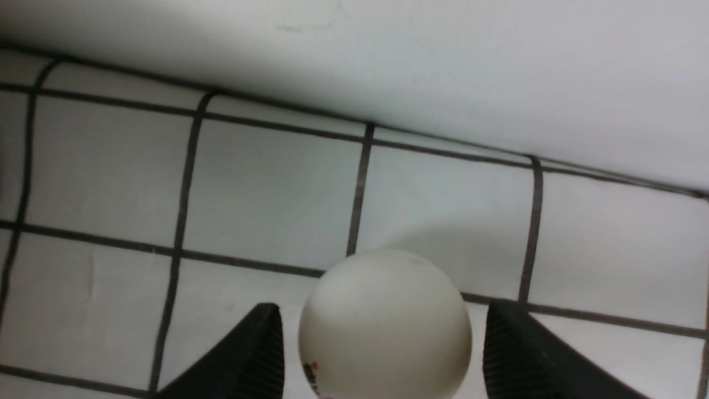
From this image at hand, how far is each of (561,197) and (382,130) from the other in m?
0.051

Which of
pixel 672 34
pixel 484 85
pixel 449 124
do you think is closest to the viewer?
pixel 672 34

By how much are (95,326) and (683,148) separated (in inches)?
5.83

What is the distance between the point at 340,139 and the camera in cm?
13.8

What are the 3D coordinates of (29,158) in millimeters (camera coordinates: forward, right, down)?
(140, -94, -14)

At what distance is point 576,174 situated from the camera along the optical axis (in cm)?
13.3

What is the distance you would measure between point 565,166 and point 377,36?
0.076 metres

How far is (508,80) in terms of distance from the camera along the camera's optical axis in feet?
0.296

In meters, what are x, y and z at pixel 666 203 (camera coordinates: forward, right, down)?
(0.132, 0.079, -0.001)

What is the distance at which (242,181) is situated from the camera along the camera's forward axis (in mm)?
138

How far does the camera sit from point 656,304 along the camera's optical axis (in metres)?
0.130

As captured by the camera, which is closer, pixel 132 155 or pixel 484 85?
pixel 484 85

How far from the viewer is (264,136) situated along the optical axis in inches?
5.46

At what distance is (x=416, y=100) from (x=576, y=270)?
63 millimetres

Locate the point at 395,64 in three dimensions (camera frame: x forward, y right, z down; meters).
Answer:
(0.095, 0.006, -0.027)

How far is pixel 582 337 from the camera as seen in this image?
0.427 ft

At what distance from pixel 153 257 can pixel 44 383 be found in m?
0.044

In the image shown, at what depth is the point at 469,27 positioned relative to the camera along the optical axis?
7.4 cm

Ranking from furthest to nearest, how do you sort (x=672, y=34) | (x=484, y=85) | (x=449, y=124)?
(x=449, y=124)
(x=484, y=85)
(x=672, y=34)

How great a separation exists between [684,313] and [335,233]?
92 mm

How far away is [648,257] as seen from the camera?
13.2 cm

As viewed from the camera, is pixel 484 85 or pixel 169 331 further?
pixel 169 331

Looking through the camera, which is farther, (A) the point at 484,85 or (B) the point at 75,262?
(B) the point at 75,262
